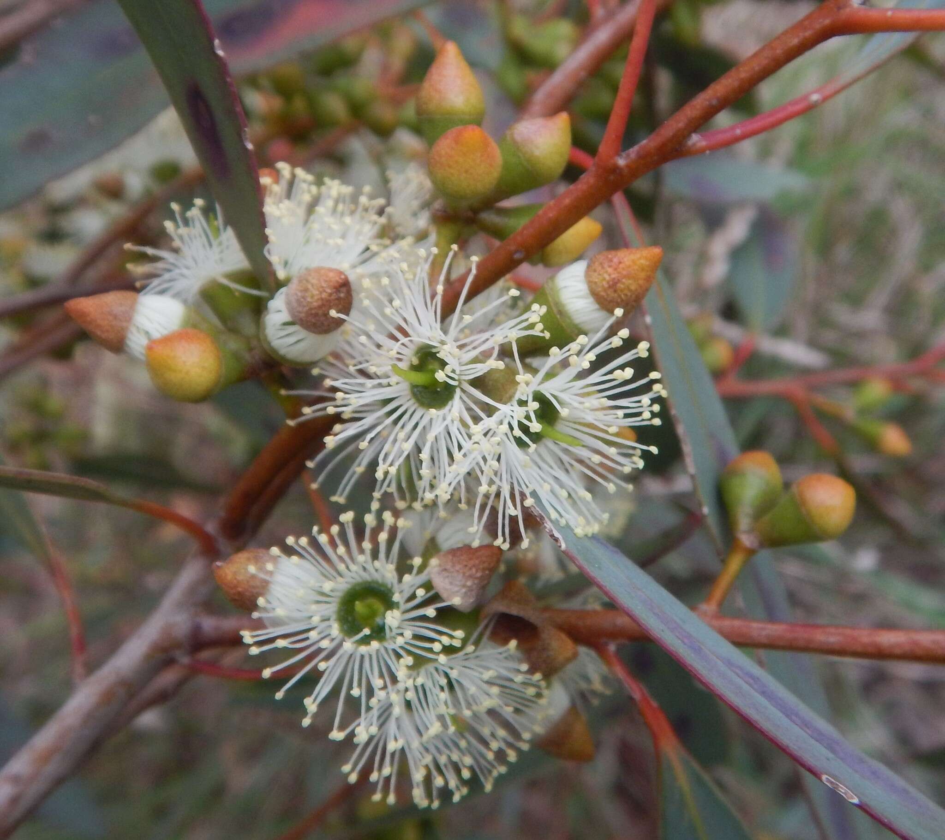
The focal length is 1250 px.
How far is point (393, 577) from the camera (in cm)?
10.7
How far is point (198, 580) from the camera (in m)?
0.110
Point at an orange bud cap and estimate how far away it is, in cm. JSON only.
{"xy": [623, 276], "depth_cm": 9.6}
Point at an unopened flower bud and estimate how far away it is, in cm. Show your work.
Pixel: (592, 295)
Endpoints: (516, 345), (661, 248)
Size in the image = √((661 - 516)² + (345 - 248)²) = 174 px
True size ≈ 1.4 cm
Depth = focal length · true size / size in the image = 1250 · 1.4 / 174 = 10.1 cm
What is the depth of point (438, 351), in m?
0.104
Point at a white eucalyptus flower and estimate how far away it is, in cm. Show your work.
Pixel: (412, 385)
Endpoints: (376, 498), (448, 258)
Size in the image = √((448 - 376)² + (498 - 258)²) = 251 px
True size ≈ 2.1 cm
Depth = focal length · true size / size in the image = 1250 · 2.1 / 251 = 10.5 cm
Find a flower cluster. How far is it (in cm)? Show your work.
Pixel: (391, 660)
Endpoints: (272, 549), (505, 765)
Size in the image = √((505 - 272)² + (765 - 549)²) = 318 px
True size ≈ 2.7 cm
Depth = focal length · true size / size in the image = 1250 · 2.7 / 318 = 10.6 cm
